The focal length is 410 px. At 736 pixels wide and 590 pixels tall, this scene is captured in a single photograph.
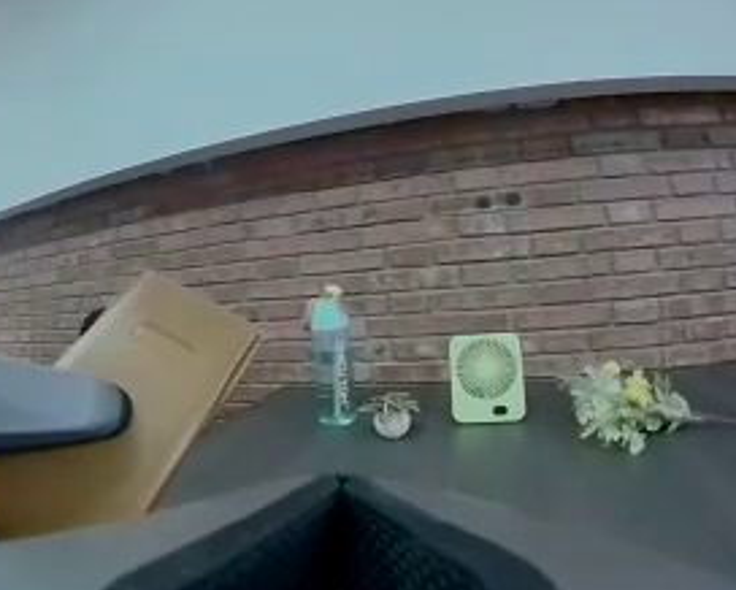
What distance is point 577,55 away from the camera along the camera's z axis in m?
0.769

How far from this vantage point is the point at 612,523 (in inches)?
14.87

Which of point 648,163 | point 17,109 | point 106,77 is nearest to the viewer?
point 648,163

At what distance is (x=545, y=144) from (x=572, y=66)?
0.201m

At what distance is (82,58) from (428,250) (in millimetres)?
1355

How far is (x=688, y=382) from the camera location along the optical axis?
0.753 meters

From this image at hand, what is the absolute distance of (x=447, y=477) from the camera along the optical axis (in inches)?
21.31

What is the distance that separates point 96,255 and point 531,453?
4.840 feet

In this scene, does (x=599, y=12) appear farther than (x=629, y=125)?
No

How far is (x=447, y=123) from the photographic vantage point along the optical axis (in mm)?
979

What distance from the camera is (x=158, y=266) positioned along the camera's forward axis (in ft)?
4.018

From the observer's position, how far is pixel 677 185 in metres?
0.846

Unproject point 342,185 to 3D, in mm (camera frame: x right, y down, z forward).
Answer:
(-68, -292, 1058)

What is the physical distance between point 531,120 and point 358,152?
449mm

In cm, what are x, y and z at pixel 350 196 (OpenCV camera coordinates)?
(-4.6, -26.1, 105.4)

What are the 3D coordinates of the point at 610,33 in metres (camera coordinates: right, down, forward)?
(0.547, -0.579, 0.744)

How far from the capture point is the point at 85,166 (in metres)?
1.126

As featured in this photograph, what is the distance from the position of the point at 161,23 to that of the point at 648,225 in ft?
4.868

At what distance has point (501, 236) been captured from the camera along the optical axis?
964 millimetres

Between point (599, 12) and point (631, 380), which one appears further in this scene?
point (599, 12)

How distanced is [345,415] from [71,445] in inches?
26.52

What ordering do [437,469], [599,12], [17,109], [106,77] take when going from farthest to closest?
[17,109], [106,77], [599,12], [437,469]

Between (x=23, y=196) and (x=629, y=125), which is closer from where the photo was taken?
(x=629, y=125)
